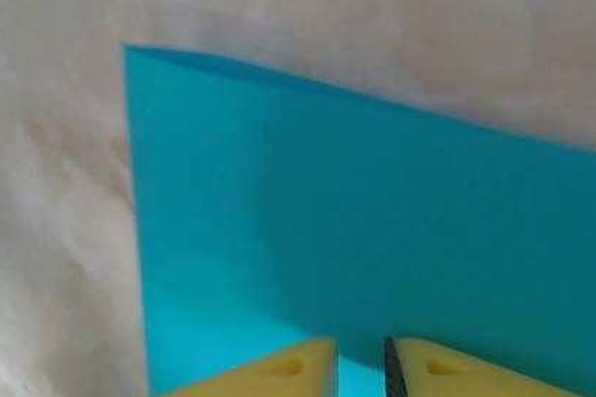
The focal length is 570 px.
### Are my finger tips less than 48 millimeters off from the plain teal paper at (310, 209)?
Yes

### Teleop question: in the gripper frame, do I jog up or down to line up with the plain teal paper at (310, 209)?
Up

